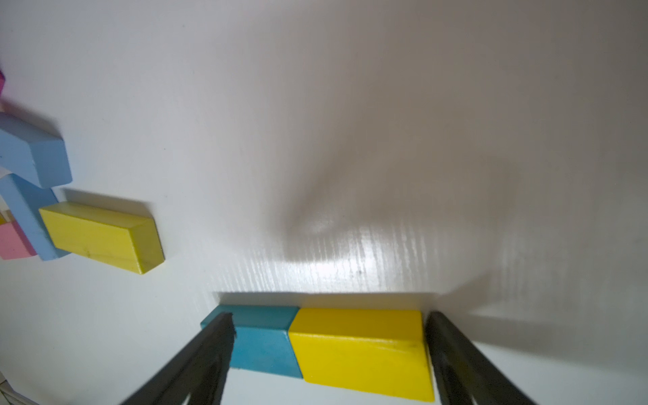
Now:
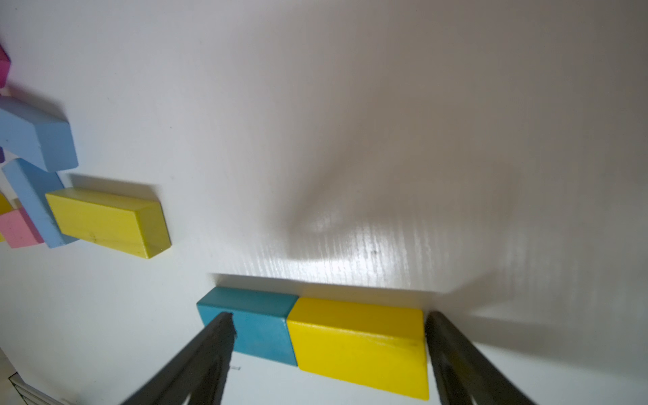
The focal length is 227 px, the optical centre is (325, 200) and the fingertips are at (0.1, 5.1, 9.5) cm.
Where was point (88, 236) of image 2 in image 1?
[81, 250]
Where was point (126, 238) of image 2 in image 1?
[120, 254]
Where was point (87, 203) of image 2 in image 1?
[81, 219]
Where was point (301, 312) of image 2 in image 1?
[302, 322]
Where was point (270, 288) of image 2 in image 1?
[271, 302]
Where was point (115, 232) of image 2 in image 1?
[109, 248]
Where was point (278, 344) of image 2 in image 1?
[282, 357]
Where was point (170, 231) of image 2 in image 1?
[163, 246]
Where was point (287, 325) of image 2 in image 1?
[289, 337]
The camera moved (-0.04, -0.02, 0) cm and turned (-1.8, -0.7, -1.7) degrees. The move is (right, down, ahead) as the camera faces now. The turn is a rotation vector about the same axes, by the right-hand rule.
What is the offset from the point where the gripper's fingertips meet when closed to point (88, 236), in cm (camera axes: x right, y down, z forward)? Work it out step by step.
Same point in image 1: (81, 250)
Lens distortion: small
Corrected for the turn = (81, 250) rotated by (1.8, 0.7, 1.7) degrees = (87, 235)
Parallax in x = 87 − 88 = -1 px, too small to triangulate
Depth by eye ≈ 13.8 cm
Right of the camera ≈ -14.5 cm
Down from the camera ≈ 2.0 cm
Offset = (right, down, depth) − fingertips = (-14.5, 2.0, 13.8) − (0.1, 5.1, 9.5) = (-14.6, -3.1, 4.3) cm
Between the fingers? no
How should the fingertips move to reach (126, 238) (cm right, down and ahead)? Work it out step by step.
Same point in image 1: (120, 254)
Lens distortion: small
Corrected for the turn = (120, 254) rotated by (1.8, 0.7, 1.7) degrees = (125, 240)
Parallax in y = 240 − 238 = 2 px, too small to triangulate
Depth by eye ≈ 12.5 cm
Right of the camera = (x − centre x) × depth ÷ focal length = (126 − 325) × 12.5 ÷ 227 = -11.0 cm
Down from the camera = (y − centre y) × depth ÷ focal length = (238 − 200) × 12.5 ÷ 227 = 2.1 cm
Offset = (right, down, depth) − fingertips = (-11.0, 2.1, 12.5) − (0.1, 5.1, 9.5) = (-11.1, -3.0, 3.0) cm
Between the fingers? no
